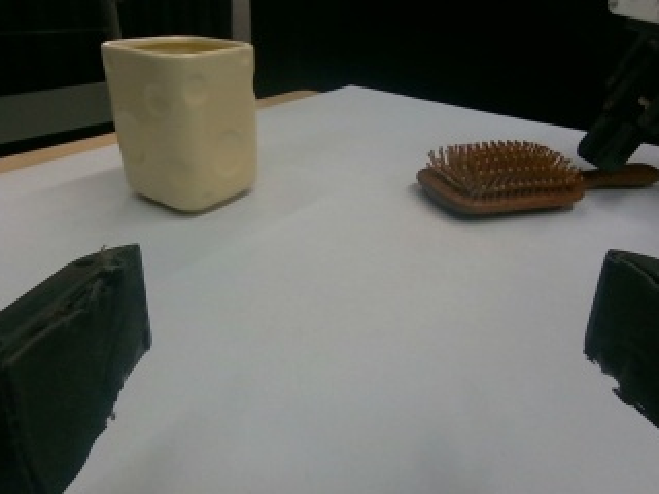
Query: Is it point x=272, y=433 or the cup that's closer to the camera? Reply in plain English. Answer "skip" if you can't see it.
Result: Point x=272, y=433.
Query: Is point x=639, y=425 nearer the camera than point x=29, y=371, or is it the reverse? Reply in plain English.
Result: The nearer one is point x=29, y=371.
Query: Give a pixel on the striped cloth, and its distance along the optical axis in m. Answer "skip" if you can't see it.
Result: skip
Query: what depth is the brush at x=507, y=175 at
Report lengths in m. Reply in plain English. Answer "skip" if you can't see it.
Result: Close to 0.350 metres.
